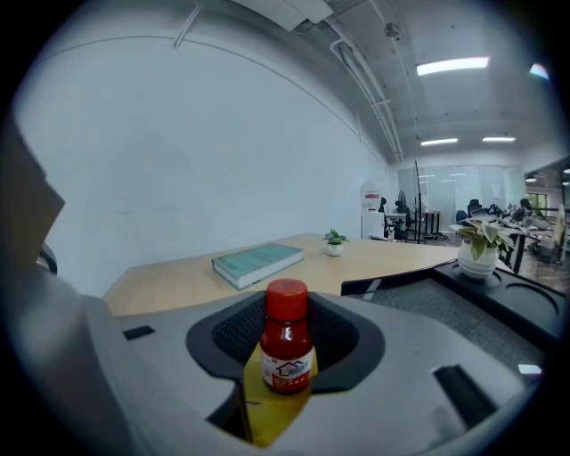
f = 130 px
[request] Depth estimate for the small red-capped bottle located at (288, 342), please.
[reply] 85 millimeters
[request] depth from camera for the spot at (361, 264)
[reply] 364 millimeters
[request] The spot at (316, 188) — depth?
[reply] 1140 millimeters
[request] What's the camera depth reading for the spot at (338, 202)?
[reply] 1416 millimeters
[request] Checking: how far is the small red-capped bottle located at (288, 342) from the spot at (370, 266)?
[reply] 356 millimeters
